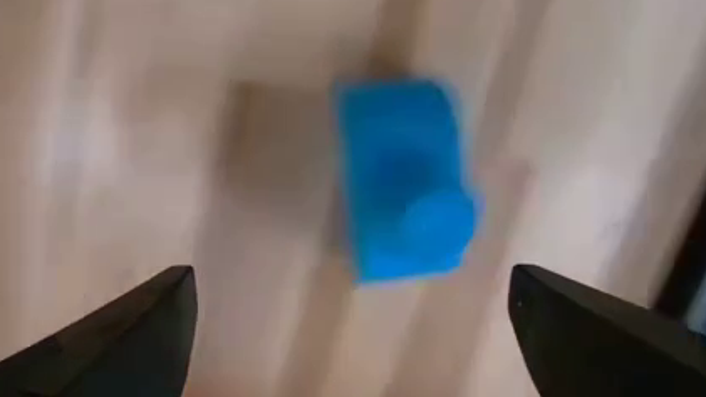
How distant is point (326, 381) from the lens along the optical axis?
0.718ft

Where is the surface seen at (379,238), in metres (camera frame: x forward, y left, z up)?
(0.154, -0.007, -0.011)

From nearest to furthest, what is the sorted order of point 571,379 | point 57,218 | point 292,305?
point 571,379 → point 57,218 → point 292,305

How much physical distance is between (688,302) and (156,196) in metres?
0.209

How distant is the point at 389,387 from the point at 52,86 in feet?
0.554

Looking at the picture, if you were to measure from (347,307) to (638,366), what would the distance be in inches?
5.59

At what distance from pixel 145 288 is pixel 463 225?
0.084 m

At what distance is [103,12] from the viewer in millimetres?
161

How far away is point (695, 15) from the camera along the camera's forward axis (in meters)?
0.198

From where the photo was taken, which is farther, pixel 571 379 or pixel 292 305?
pixel 292 305

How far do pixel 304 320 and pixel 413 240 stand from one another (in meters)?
0.079

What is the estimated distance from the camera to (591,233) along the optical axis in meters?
0.219

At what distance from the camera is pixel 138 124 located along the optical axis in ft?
0.569

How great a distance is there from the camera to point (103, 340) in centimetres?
7.0

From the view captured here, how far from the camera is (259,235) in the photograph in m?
0.194

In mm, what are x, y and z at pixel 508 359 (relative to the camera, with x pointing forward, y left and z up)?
(231, -64, -66)

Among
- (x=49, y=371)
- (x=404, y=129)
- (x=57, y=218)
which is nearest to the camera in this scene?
(x=49, y=371)

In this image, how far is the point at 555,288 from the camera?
0.312ft

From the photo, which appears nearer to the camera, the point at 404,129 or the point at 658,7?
the point at 404,129

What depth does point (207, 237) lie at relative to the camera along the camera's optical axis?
0.190 meters

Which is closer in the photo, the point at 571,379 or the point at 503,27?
the point at 571,379

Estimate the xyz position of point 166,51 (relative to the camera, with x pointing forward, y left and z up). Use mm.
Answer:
(168, 59, 47)

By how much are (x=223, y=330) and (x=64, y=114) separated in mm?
96
